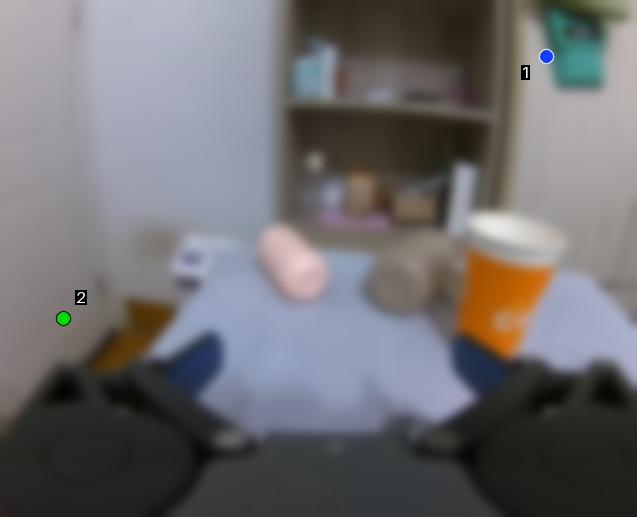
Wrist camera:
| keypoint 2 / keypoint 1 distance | 65.6in |
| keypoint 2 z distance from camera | 42.9in |
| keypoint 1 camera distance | 21.1in |
